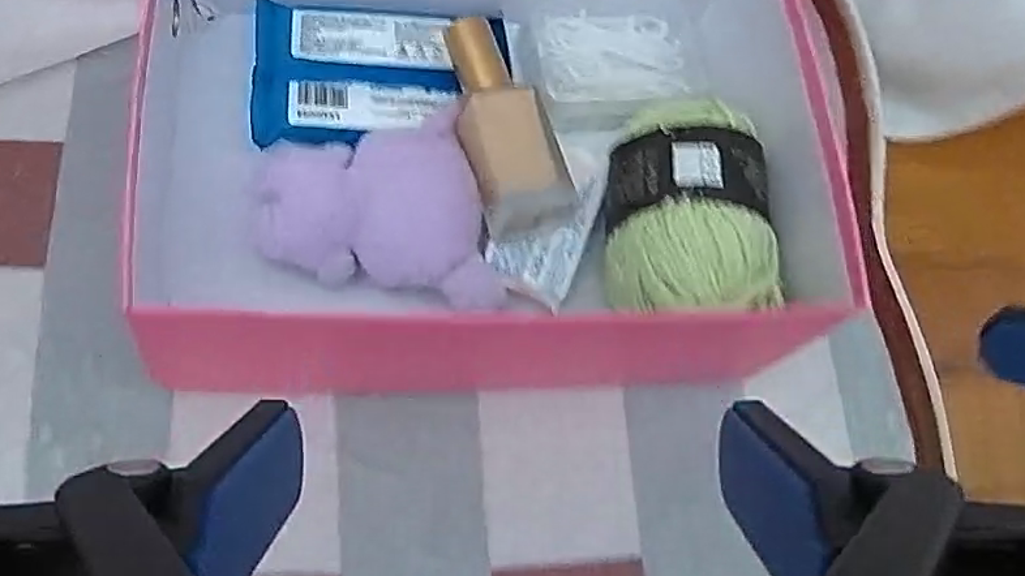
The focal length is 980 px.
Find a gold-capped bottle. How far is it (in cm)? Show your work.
Pixel: (506, 133)
Edge pixels: (467, 17), (537, 226)
Span in the image = √((537 − 467)² + (226 − 17)²) = 220 px
True span ≈ 10.7 cm
Depth = focal length × true span / span in the image = 980 × 10.7 / 220 = 47.7 cm
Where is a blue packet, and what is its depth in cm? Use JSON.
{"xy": [350, 74], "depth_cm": 46.4}
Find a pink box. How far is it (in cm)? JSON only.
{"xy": [493, 348], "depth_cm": 36.2}
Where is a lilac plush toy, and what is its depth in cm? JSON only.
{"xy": [382, 218], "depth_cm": 42.1}
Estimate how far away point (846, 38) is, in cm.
49.0
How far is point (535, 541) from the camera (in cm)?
40.1
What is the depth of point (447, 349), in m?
0.36
